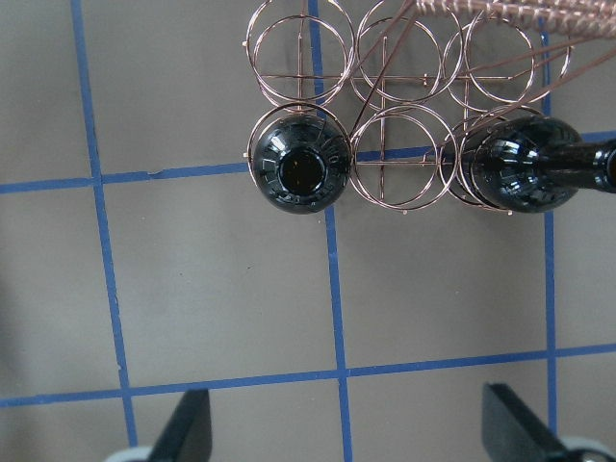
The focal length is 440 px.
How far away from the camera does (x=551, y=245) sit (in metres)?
0.491

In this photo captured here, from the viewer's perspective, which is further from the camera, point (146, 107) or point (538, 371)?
point (538, 371)

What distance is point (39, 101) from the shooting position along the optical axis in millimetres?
465

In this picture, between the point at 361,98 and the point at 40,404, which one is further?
the point at 40,404

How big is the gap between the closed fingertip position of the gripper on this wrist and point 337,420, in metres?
0.388

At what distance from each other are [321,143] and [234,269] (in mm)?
233

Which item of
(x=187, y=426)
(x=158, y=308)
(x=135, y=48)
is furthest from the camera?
(x=158, y=308)

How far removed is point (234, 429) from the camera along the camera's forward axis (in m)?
0.512

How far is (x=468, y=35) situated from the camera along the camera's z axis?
0.433 metres

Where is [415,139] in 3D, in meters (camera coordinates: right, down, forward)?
(0.109, -0.095, 0.475)

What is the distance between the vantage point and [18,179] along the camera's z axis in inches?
18.69

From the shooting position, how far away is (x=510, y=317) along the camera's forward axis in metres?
0.500

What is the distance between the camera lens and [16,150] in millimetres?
471

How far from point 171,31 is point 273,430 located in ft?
1.483

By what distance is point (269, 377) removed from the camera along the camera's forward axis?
50.5cm

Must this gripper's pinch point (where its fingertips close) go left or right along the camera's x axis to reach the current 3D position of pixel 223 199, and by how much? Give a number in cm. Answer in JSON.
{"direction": "left", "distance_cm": 10.8}

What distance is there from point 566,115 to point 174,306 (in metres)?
0.474

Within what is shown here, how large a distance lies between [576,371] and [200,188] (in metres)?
0.472

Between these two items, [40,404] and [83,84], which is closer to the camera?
[83,84]

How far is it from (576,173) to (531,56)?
0.261m

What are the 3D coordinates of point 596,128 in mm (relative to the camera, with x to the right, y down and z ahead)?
(304, -107, 477)

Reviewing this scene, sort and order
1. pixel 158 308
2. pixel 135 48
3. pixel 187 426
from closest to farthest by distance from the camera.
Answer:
pixel 187 426 < pixel 135 48 < pixel 158 308

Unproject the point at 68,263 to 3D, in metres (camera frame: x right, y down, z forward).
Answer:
(-0.268, 0.038, 0.486)

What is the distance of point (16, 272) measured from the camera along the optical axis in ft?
1.597

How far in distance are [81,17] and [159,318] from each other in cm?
32.7

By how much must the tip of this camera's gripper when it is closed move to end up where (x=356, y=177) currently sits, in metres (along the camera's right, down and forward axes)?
(0.033, -0.112, 0.296)

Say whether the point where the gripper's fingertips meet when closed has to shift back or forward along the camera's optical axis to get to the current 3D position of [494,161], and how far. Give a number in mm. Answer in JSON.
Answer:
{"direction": "forward", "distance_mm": 170}
